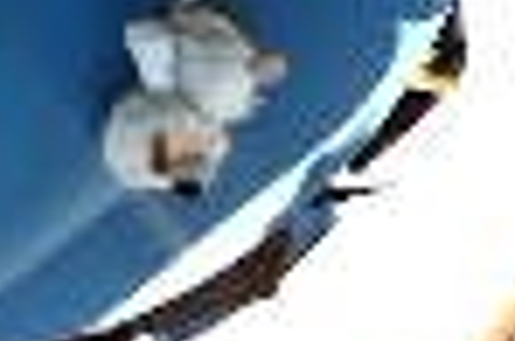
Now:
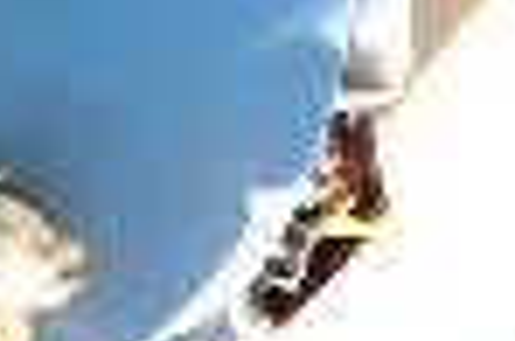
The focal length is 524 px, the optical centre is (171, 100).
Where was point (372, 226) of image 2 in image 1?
[448, 82]
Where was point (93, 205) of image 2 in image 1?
[274, 26]
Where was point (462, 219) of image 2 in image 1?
out of view
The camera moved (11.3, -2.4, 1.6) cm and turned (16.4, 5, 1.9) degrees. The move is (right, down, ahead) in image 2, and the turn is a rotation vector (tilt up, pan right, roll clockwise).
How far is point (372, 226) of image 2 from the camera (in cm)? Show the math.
In image 1: (448, 82)
Lens distortion: too large to triangulate
Depth by eye ≈ 139.1 cm
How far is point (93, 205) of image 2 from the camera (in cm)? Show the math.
In image 1: (274, 26)
Lens distortion: small
Corrected for the turn = (274, 26) rotated by (-16.4, -5, -1.9) degrees = (227, 174)
Shift in x = 227 − 93 = 134 px
Pixels from centre = 227 − 171 = 56 px
Depth = (focal length × move right − pixels from centre × move ahead) / shift = (524 × 11.3 − 56 × 1.6) / 134 = (5921.2 − 89.6) / 134 = 5831.6 / 134 = 43.5 cm
